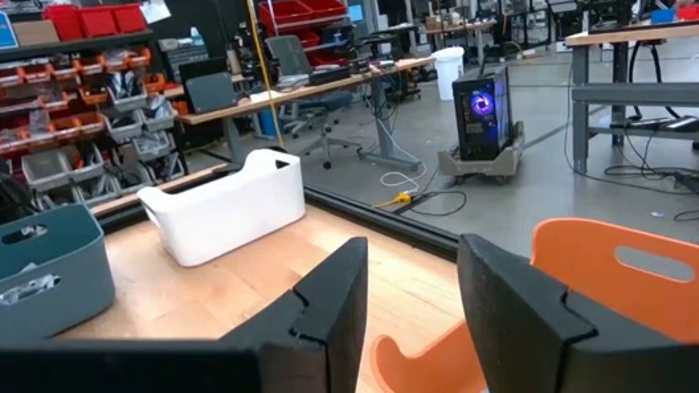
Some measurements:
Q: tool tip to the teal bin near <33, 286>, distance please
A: Estimated at 446 mm.
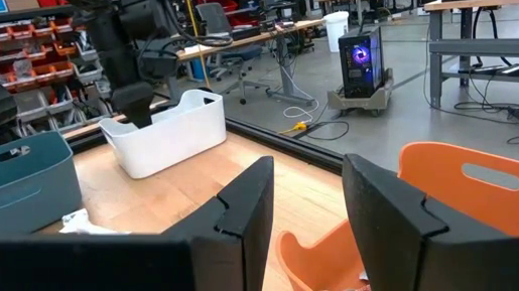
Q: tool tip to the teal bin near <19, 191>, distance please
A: Estimated at 445 mm.
